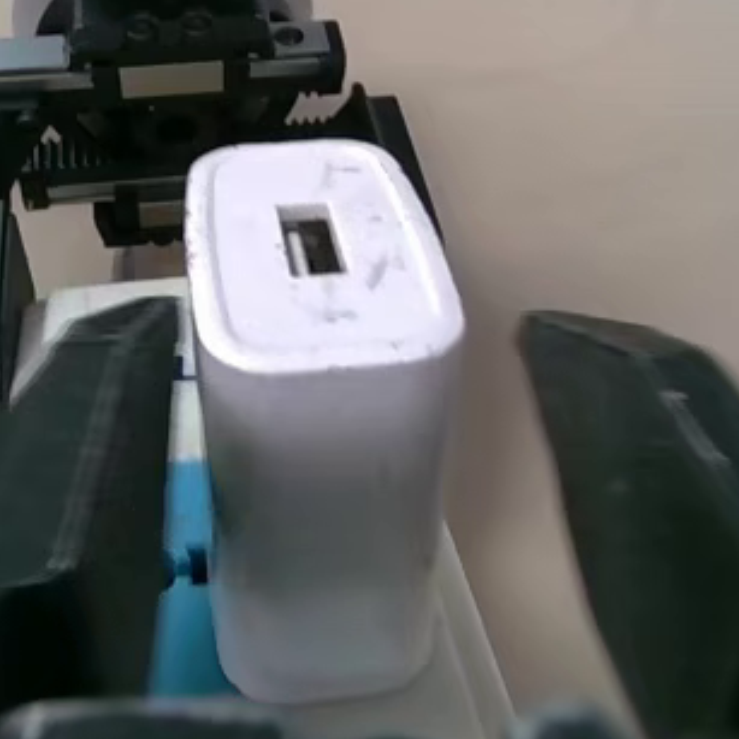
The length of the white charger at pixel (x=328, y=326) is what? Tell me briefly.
End to end, the white charger at pixel (x=328, y=326) spans about 5.9cm.
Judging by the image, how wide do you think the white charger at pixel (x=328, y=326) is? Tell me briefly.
A gripper closing on the white charger at pixel (x=328, y=326) needs an opening of about 2.2cm.
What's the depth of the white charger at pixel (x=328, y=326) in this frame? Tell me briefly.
In this image, the depth of the white charger at pixel (x=328, y=326) is roughly 8.1cm.
